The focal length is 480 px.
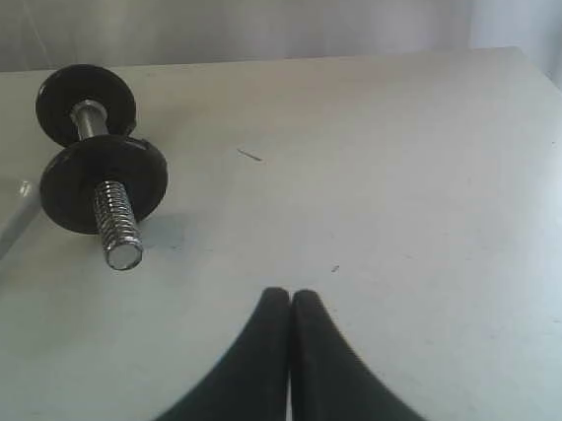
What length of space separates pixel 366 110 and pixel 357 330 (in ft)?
1.009

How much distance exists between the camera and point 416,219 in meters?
0.381

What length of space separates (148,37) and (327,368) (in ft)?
2.451

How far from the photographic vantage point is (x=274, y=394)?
0.074 metres

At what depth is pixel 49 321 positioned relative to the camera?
0.335 meters

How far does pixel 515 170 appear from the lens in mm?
423

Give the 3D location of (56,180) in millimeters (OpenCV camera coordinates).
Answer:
(-148, -20, 325)

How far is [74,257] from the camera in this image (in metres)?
0.387

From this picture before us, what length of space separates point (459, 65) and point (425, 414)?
49.3 centimetres

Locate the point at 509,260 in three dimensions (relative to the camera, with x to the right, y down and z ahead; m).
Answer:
(0.158, 0.035, 0.336)

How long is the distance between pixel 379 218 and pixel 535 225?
0.115 metres

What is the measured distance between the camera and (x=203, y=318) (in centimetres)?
32.2

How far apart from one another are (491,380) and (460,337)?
0.029 m

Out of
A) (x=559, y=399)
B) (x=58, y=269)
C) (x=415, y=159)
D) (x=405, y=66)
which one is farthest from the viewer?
(x=405, y=66)

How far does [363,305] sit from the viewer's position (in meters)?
0.317

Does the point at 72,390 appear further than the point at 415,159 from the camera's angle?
No

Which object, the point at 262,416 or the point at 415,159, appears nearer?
the point at 262,416

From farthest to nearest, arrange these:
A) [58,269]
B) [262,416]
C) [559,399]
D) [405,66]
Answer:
[405,66], [58,269], [559,399], [262,416]

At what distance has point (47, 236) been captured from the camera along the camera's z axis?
41.3cm

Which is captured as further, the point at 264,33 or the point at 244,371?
the point at 264,33

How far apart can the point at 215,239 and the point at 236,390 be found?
0.315 m

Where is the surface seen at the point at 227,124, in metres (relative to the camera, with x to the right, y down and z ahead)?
(-0.060, -0.097, 0.544)

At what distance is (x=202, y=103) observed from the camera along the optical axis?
0.601 m
